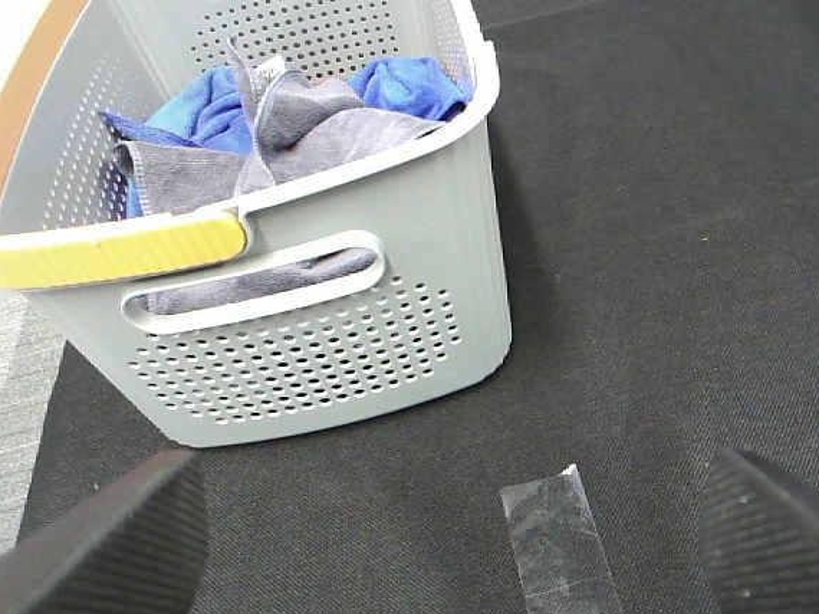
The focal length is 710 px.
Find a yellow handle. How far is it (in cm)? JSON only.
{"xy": [128, 252], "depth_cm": 29.1}
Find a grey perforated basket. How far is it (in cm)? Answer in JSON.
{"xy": [358, 361], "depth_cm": 38.4}
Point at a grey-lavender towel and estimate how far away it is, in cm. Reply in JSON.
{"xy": [306, 128], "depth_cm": 45.9}
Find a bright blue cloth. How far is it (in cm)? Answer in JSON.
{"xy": [214, 101], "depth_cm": 55.8}
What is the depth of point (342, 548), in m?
0.386
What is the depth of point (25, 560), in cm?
8.2
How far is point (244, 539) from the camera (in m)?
0.399
